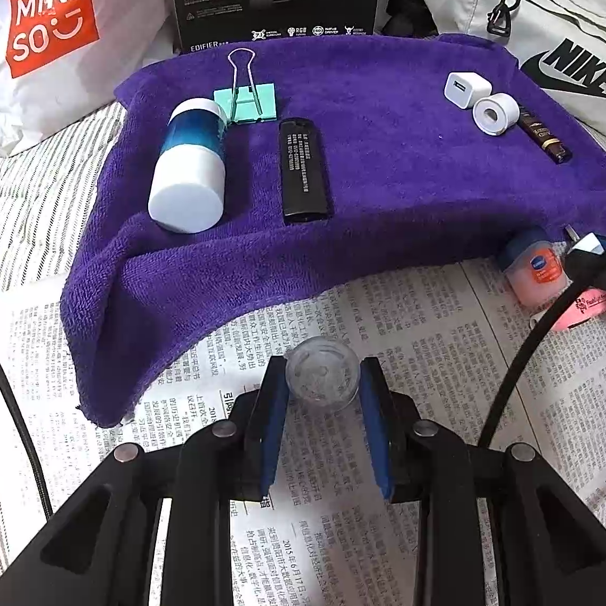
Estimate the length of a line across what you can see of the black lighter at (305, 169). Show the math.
True size ≈ 2.3 cm
Edges: (280, 172), (325, 168)
Size in the image = √((325 − 280)² + (172 − 168)²) = 45 px
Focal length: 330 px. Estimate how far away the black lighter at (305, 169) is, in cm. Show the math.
Depth = focal length × true size ÷ size in the image = 330 × 2.3 ÷ 45 = 16.9 cm
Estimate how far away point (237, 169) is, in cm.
17.4
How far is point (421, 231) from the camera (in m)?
0.123
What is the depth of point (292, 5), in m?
0.239
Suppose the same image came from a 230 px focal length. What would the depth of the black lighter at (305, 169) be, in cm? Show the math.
Depth = focal length × true size ÷ size in the image = 230 × 2.3 ÷ 45 = 11.8 cm
